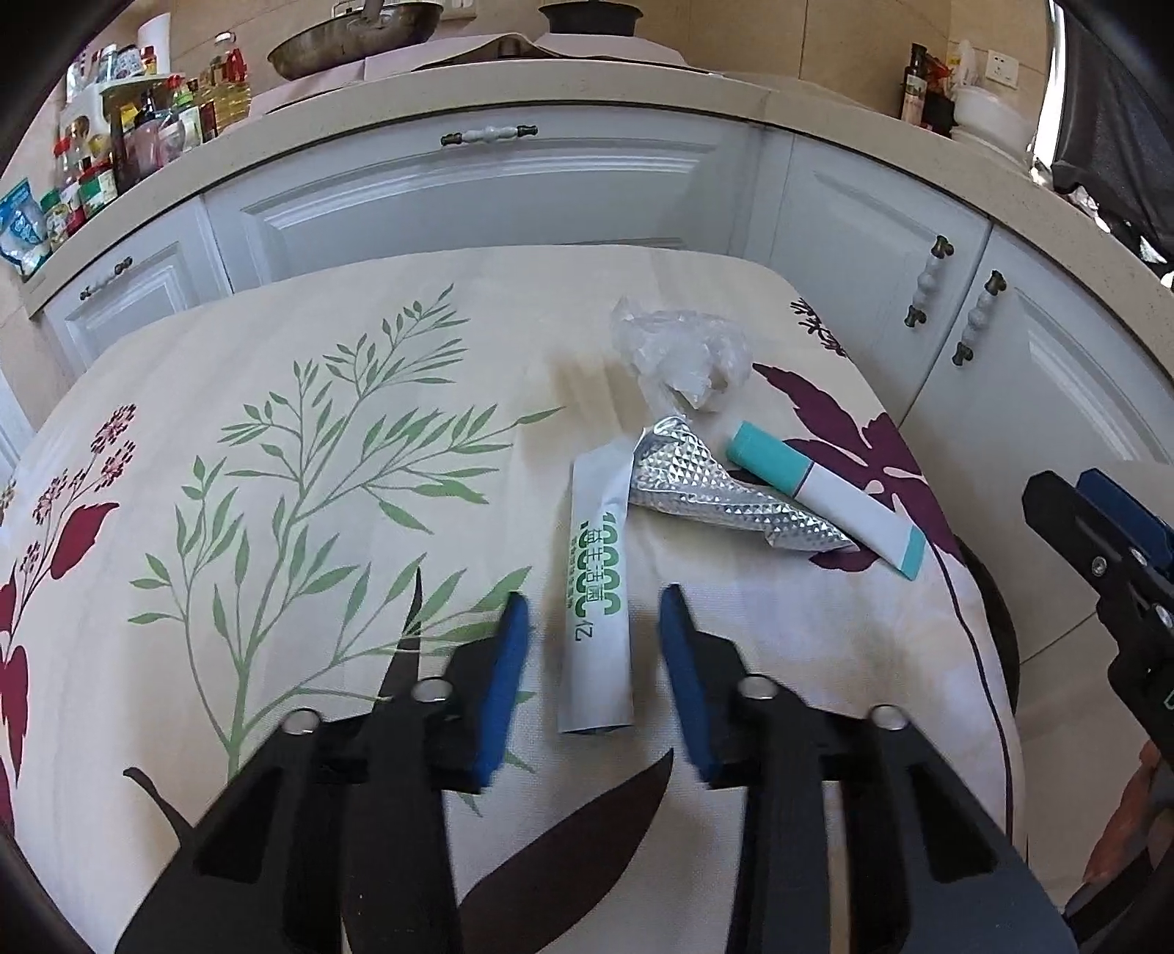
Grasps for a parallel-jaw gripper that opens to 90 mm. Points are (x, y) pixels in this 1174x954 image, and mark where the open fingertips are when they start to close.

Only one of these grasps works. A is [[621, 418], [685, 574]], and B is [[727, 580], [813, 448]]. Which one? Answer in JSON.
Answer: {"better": "B", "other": "blocked"}

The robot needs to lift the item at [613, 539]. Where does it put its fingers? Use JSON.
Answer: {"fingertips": [[680, 564], [788, 436]]}

